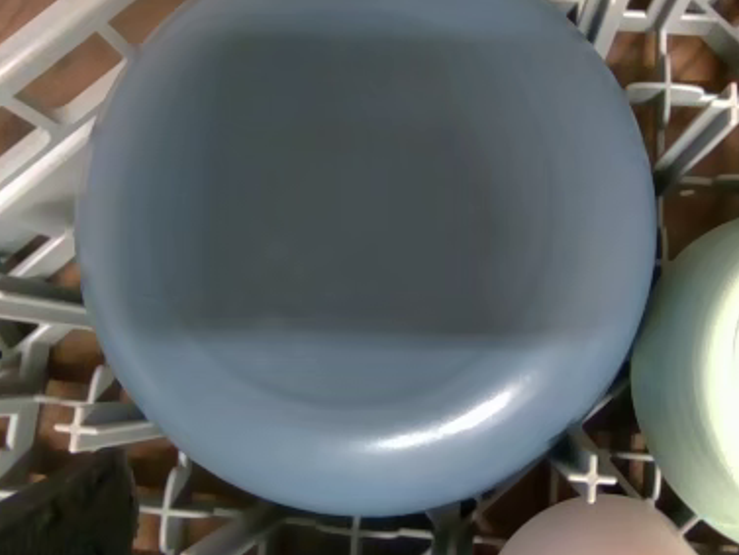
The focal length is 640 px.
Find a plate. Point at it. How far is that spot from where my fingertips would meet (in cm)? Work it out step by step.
Where the fingertips would meet: pixel (434, 501), depth ≈ 9.5 cm
Plate: pixel (363, 212), depth ≈ 18.0 cm
Forward = object depth - fingertip depth = 18.0 - 9.5 = 8.5 cm
Right of the fingertips ≈ -2.0 cm
Down from the fingertips ≈ -5.0 cm
Straight-line distance = sqrt(forward^2 + right^2 + down^2) = sqrt(8.5^2 + (-2.0)^2 + (-5.0)^2) = 10.1 cm
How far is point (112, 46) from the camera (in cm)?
21.3
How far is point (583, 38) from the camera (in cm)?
20.2
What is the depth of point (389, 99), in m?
0.183
